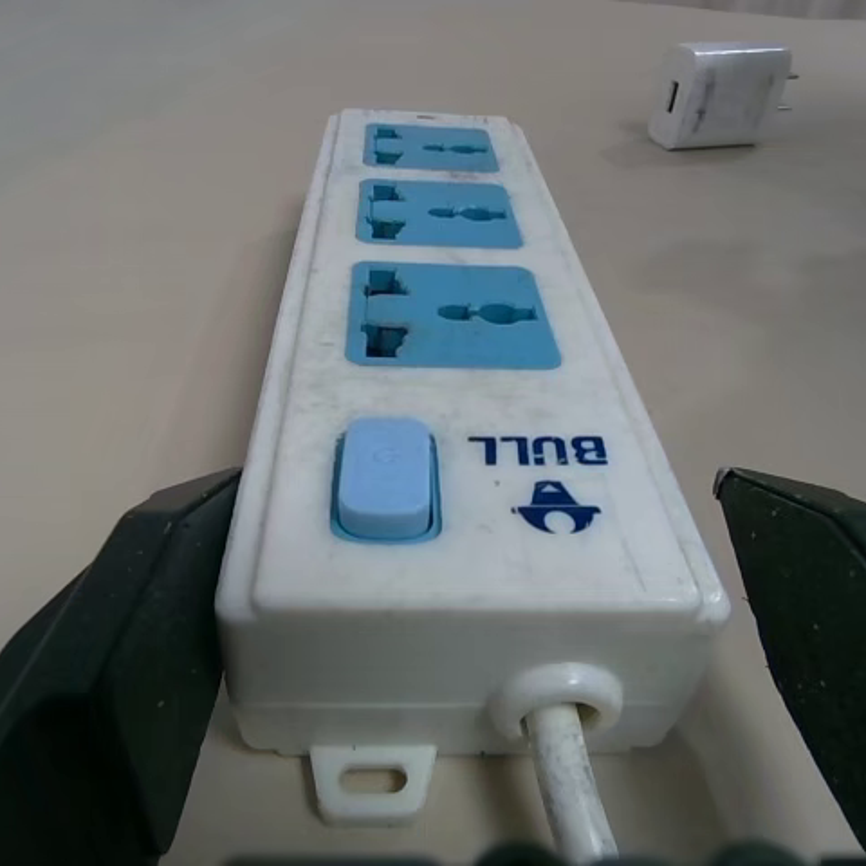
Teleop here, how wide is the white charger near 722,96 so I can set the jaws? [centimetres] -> ~5.0 cm
